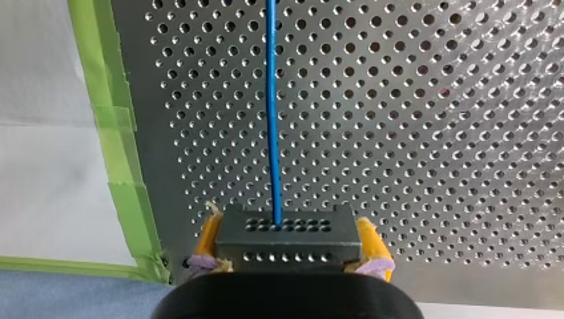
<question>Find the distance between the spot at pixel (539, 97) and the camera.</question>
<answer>Around 13.1 inches.</answer>
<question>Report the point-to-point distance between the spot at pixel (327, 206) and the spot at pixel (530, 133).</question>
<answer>Around 7.7 inches.</answer>
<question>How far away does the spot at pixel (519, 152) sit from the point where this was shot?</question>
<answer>Around 14.2 inches.</answer>
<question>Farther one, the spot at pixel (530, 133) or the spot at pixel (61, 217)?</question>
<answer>The spot at pixel (61, 217).</answer>
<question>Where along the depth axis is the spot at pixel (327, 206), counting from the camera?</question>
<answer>Around 16.6 inches.</answer>
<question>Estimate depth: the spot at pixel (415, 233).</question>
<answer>Around 16.6 inches.</answer>
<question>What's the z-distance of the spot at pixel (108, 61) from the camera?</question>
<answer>Around 14.6 inches.</answer>
